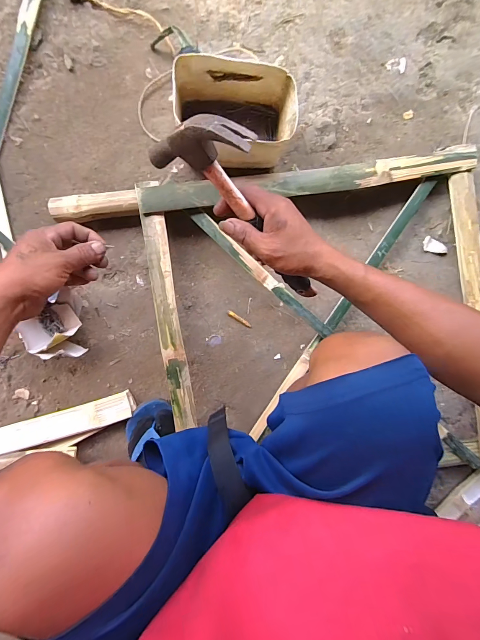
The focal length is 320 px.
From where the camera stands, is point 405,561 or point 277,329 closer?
point 405,561

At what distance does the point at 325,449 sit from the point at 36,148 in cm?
69.2

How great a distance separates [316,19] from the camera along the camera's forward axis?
60.7 cm

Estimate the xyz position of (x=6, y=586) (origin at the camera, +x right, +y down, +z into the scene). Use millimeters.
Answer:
(-140, 159, 192)

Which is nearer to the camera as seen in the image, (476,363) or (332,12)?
(476,363)

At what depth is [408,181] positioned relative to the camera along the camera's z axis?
61.6 centimetres

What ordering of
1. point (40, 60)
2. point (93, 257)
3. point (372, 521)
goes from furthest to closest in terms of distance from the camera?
1. point (40, 60)
2. point (93, 257)
3. point (372, 521)

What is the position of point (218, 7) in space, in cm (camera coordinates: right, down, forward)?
(-4.1, -58.1, 59.6)

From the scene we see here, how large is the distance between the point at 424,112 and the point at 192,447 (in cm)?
75.8

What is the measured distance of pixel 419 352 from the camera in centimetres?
35.3

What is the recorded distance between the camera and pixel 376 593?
22.3 centimetres

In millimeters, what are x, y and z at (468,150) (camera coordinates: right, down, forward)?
(415, -308, 584)

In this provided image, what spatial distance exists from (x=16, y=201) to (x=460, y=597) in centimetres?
78.1

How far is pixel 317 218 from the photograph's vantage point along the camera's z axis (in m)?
0.643

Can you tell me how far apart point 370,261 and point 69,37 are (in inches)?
26.82

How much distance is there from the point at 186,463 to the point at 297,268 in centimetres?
27.6

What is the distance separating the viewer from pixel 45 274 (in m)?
0.327

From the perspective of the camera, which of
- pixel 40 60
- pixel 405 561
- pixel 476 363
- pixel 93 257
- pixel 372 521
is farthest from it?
pixel 40 60

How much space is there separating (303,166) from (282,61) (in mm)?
193

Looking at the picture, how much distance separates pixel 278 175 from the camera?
561 mm

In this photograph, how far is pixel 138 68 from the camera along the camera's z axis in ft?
1.931

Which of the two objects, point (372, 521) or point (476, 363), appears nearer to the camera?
point (372, 521)

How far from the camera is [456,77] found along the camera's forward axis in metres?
0.635
